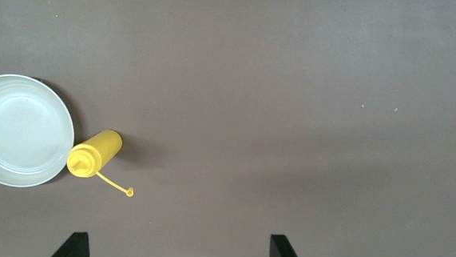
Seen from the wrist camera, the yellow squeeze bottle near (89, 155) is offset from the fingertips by 14 cm to the left.
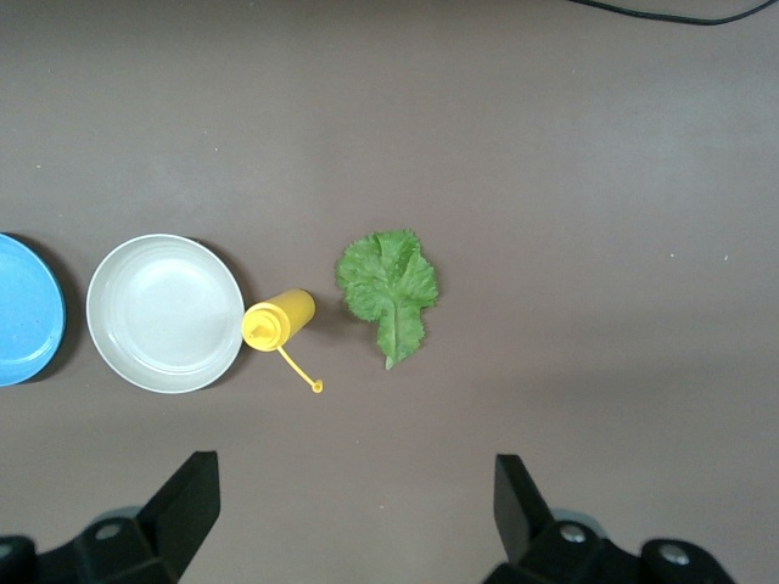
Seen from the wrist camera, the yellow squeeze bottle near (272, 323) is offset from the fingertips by 10 cm to the left.
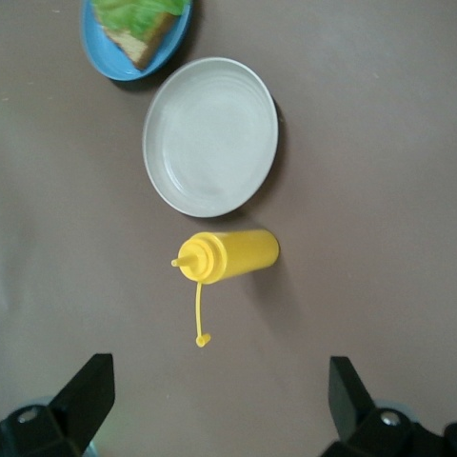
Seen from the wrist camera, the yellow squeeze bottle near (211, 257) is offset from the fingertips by 2 cm to the left.
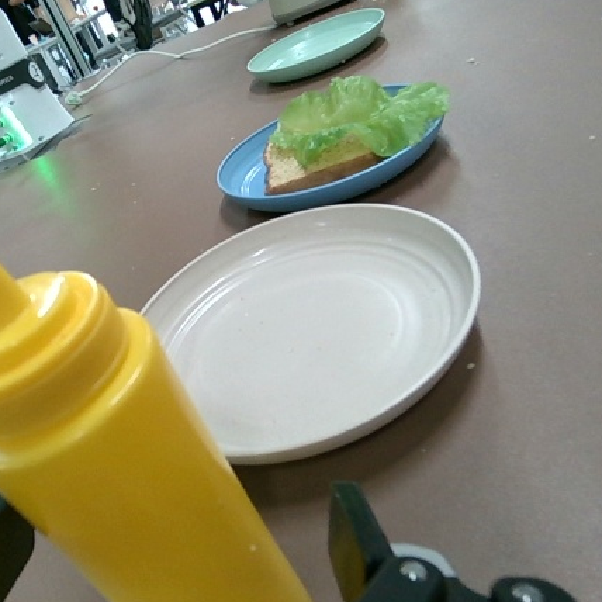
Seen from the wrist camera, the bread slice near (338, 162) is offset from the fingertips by 10 cm to the right.
